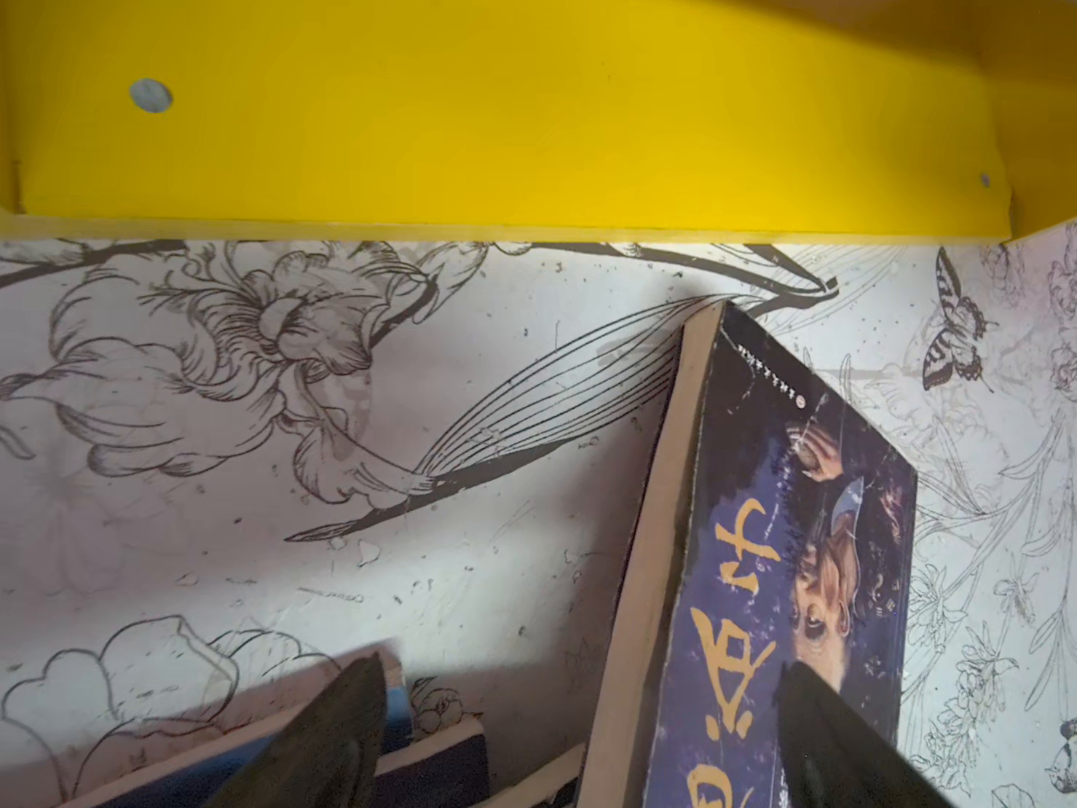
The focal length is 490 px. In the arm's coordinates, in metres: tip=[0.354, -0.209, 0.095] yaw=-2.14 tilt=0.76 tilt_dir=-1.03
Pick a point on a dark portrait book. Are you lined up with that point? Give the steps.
Dark portrait book: at (768, 570)
Going straight down, the gripper lands at: (478, 613)
Gap right in the image ≈ 0.098 m
Gap up in the image ≈ 0.012 m
Image right, in the arm's axes = (cos(yaw), sin(yaw)) = (cos(-2.14), sin(-2.14)) = (-0.539, -0.842)
Image up, in the arm's axes = (-sin(yaw), cos(yaw)) = (0.842, -0.539)
Move = gap right × image right + gap up × image up = 0.098 × (-0.539, -0.842) + 0.012 × (0.842, -0.539) = (-0.043, -0.089) m
Target = tip + move = (0.354, -0.209) + (-0.043, -0.089) = (0.311, -0.298) m
Distance to move = √((-0.043)² + (-0.089)²) = 0.099 m
Lined up (within 0.02 m)? 0.099 ≥ 0.02, so no
